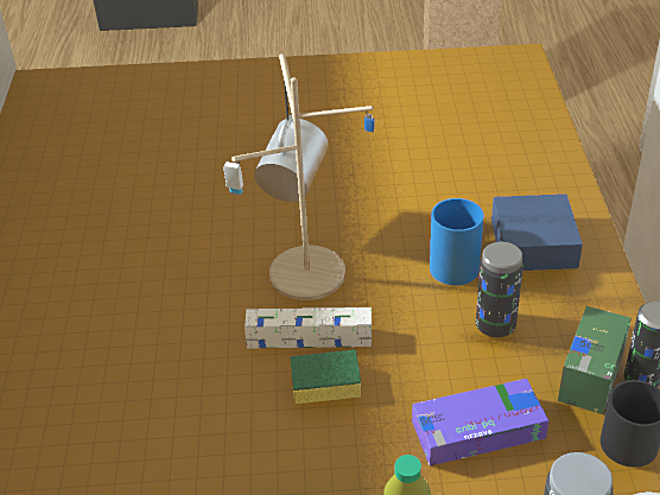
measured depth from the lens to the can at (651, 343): 138cm
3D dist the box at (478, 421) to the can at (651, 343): 26cm
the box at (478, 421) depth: 137cm
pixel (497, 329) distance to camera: 152cm
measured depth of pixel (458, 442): 135cm
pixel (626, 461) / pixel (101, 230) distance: 94cm
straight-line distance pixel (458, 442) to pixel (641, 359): 29cm
